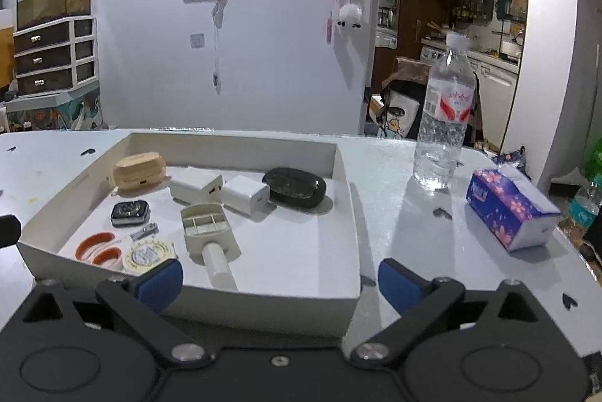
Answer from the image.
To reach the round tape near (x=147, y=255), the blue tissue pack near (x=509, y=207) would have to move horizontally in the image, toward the left.
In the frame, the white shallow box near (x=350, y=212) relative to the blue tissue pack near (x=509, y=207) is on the left.
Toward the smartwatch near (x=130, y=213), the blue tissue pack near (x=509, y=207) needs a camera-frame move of 42.4 cm to the left, 0.6 cm down and 2.7 cm forward.
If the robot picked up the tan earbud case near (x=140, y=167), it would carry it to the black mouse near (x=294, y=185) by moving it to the right in the frame.
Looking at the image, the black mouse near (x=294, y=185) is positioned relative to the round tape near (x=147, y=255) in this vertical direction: up.
